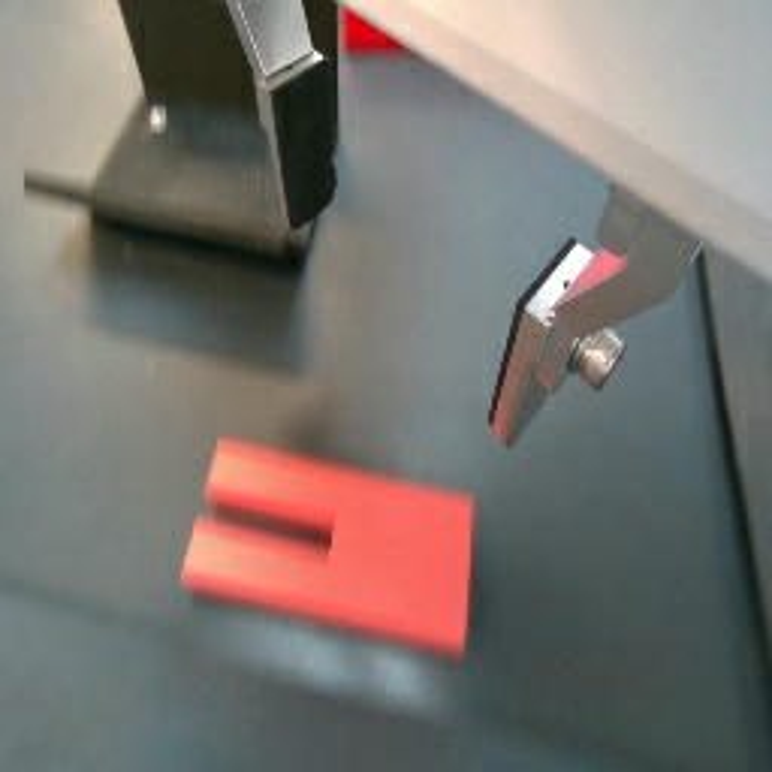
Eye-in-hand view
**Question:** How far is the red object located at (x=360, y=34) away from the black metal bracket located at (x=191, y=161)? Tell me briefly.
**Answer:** ~13.4 centimeters

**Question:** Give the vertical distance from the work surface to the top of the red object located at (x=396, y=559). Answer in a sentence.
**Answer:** Its top is 1.5 centimeters up.

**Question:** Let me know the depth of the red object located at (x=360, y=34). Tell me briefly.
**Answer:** Maybe 31.0 centimeters.

